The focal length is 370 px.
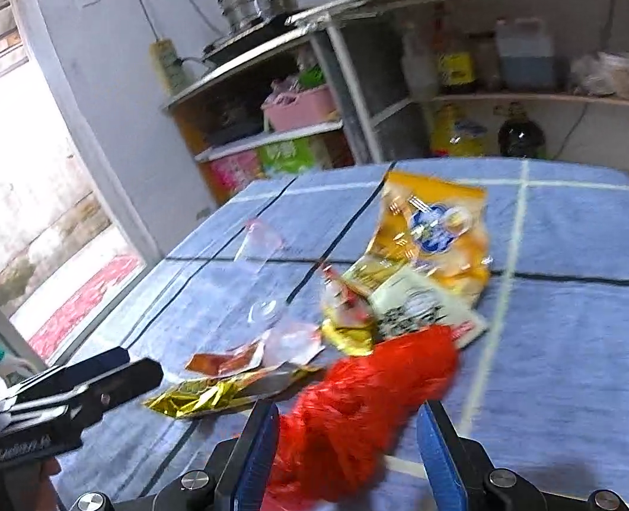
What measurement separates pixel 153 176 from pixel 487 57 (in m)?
1.164

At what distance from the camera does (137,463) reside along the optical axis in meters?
0.212

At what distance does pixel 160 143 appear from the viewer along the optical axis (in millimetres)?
1228

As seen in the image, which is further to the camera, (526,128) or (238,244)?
(526,128)

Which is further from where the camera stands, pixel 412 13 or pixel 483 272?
pixel 412 13

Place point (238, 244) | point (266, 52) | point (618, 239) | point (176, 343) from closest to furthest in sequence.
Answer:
point (618, 239) → point (176, 343) → point (238, 244) → point (266, 52)

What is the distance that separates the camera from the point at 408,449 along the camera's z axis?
161 mm

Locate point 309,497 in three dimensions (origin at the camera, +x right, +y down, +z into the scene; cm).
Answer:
(-0.4, 10.5, 13.5)

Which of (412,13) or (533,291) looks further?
(412,13)

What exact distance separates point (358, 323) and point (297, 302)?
9.6cm

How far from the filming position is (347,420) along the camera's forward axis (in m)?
0.148

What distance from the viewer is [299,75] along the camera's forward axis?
934 millimetres

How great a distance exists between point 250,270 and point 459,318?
0.230 metres

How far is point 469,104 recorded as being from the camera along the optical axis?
1014 mm

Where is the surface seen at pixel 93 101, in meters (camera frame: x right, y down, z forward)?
(-0.756, -0.563, 1.010)

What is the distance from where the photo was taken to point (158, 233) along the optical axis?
128.8 centimetres

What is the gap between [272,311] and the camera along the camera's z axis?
30.4 cm

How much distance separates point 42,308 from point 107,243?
0.800 meters

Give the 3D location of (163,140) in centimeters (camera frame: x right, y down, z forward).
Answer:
(-55.8, -44.5, 123.6)

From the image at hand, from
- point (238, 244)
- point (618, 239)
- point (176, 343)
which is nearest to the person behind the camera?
point (618, 239)

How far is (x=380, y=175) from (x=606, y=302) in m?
0.324

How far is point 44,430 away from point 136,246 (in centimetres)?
130.9

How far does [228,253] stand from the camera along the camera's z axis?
17.08 inches
